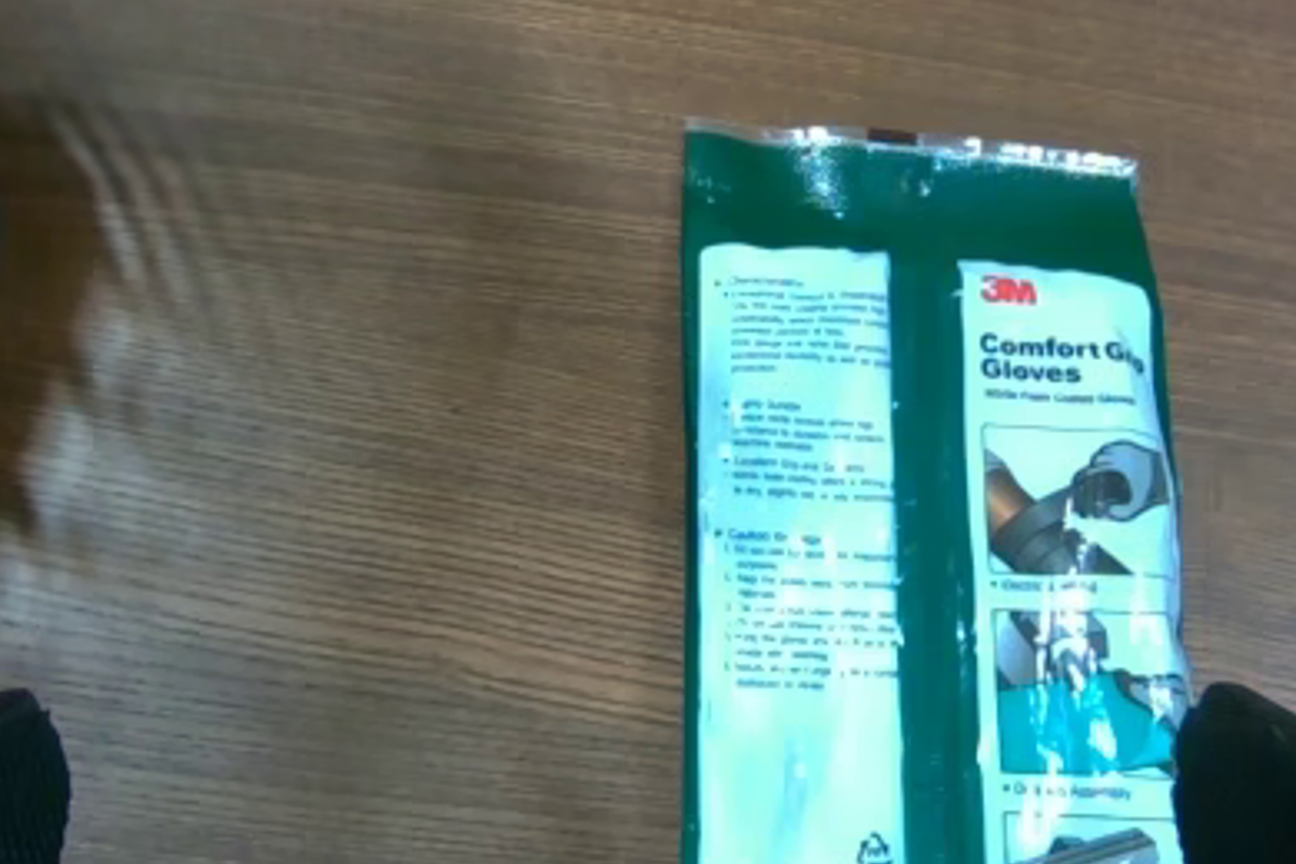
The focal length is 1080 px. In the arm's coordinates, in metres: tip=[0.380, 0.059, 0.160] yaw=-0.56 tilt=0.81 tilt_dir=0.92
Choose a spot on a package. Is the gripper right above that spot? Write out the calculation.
Package: pixel (938, 662)
Spot straight below the gripper: (551, 757)
Gap right in the image: about 0.092 m
Gap up in the image: about 0.022 m
Image right, in the arm's axes = (cos(yaw), sin(yaw)) = (cos(-0.56), sin(-0.56)) = (0.847, -0.531)
Image up, in the arm's axes = (-sin(yaw), cos(yaw)) = (0.531, 0.847)
Move = gap right * image right + gap up * image up = 0.092 * (0.847, -0.531) + 0.022 * (0.531, 0.847) = (0.090, -0.030) m
Target = tip + move = (0.380, 0.059) + (0.090, -0.030) = (0.470, 0.029) m
Length of the move = sqrt(0.090^2 + (-0.030)^2) = 0.095 m
Lined up (within 0.02 m)? 0.095 >= 0.02, so no
